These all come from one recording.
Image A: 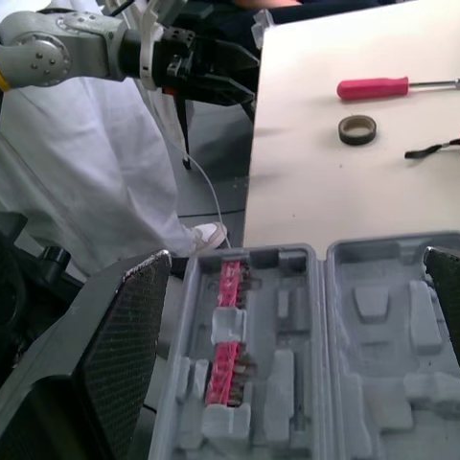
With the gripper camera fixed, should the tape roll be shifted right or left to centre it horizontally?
left
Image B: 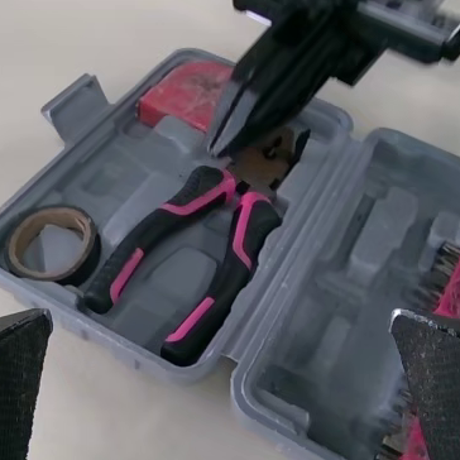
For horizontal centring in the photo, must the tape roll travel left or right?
right
